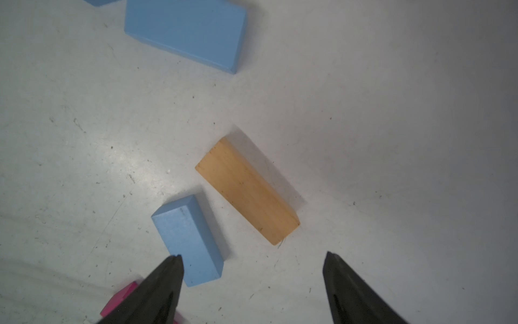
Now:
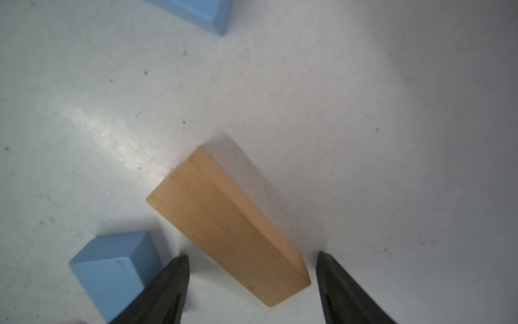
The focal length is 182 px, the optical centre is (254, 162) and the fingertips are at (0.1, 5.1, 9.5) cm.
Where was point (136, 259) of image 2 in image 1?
[189, 209]
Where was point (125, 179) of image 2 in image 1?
[178, 162]
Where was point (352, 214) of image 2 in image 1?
[325, 177]
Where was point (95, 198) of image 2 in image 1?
[159, 176]
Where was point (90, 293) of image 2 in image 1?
[163, 237]
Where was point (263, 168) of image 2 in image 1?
[262, 148]
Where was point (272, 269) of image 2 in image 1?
[273, 211]
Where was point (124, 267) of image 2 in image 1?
[184, 213]
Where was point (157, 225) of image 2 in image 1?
[201, 190]
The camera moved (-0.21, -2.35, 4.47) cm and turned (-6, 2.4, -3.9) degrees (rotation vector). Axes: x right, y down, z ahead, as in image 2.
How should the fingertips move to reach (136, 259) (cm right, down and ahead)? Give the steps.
In image 1: (189, 209)
Lens distortion: small
Without the rotation = (189, 209) rotated by (6, -2.4, 3.9) degrees = (179, 185)
Disparity in y = 185 - 259 = -74 px
Pixels from centre = 185 - 162 = 23 px
Depth = (focal length · move down - pixels from centre · move ahead) / disparity = (182 · (-2.35) - 23 · 4.47) / (-74) = (-427.7 - 102.81) / (-74) = -530.51 / (-74) = 7.2 cm
Right of the camera ≈ -4.7 cm
Down from the camera ≈ 3.6 cm
From the fingertips = (right, down, depth) - fingertips = (-4.7, 3.6, 7.2) - (0.1, 5.1, 9.5) = (-4.8, -1.5, -2.3) cm
Between the fingers? no
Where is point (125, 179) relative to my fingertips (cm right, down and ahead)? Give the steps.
In image 1: (178, 162)
Lens distortion: small
Without the rotation = (178, 162) rotated by (6, -2.4, 3.9) degrees = (169, 137)
Disparity in x = 169 - 125 = 44 px
Pixels from centre = 169 - 254 = -85 px
Depth = (focal length · move right - pixels from centre · move ahead) / disparity = (182 · (-0.21) - (-85) · 4.47) / 44 = (-38.22 - (-379.95)) / 44 = 341.73 / 44 = 7.8 cm
Right of the camera = (x - centre x) · depth / focal length = (125 - 254) · 7.8 / 182 = -5.5 cm
Down from the camera = (y - centre y) · depth / focal length = (179 - 162) · 7.8 / 182 = 0.7 cm
From the fingertips = (right, down, depth) - fingertips = (-5.5, 0.7, 7.8) - (0.1, 5.1, 9.5) = (-5.6, -4.4, -1.7) cm
Between the fingers? no
